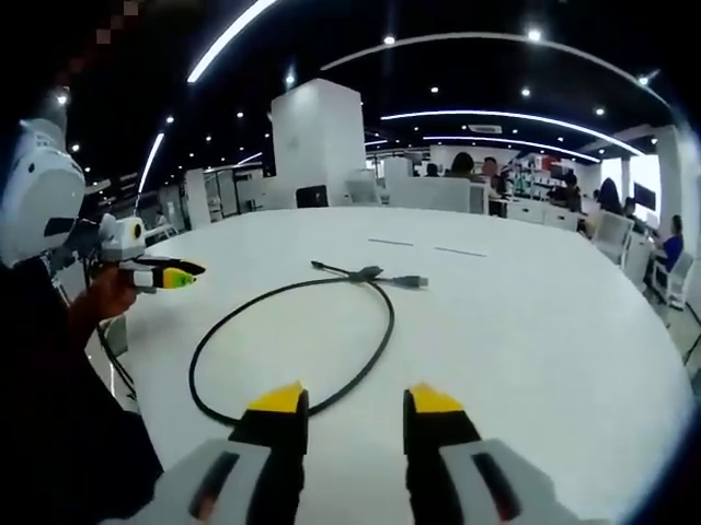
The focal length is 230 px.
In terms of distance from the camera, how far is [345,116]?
2788mm

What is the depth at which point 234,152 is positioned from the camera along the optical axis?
5.06m

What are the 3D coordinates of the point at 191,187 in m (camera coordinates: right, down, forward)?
(-5.109, -2.827, 5.533)

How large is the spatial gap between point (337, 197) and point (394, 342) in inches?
119.87

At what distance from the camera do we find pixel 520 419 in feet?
0.38

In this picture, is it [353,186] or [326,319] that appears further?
[353,186]

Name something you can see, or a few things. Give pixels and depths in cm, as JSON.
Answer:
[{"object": "Velcro strap", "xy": [367, 272], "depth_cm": 39.1}]

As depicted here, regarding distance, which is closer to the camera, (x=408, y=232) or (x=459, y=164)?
(x=408, y=232)

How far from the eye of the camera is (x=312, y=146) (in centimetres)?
267.1

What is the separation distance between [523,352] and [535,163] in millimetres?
7274

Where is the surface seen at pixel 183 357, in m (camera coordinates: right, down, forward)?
(-0.206, 0.097, 0.211)

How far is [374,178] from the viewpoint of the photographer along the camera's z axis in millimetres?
2587

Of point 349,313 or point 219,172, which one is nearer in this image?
point 349,313

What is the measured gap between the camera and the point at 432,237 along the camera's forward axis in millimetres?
571

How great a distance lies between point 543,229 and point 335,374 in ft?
3.03

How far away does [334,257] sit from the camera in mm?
482

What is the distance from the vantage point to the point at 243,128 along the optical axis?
150.17 inches

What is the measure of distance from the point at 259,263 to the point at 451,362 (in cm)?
45.5
